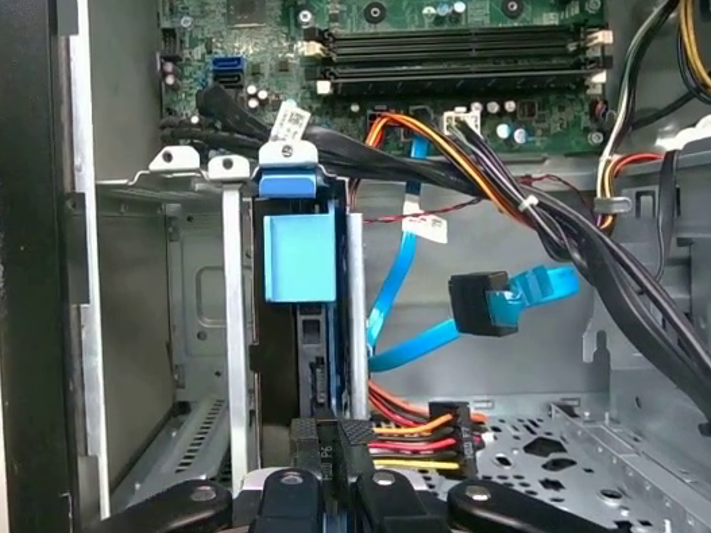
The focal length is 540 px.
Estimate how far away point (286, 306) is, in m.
0.164
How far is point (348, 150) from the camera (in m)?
0.230
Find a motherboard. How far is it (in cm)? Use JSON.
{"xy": [358, 12], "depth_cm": 29.4}
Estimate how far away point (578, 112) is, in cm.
29.1
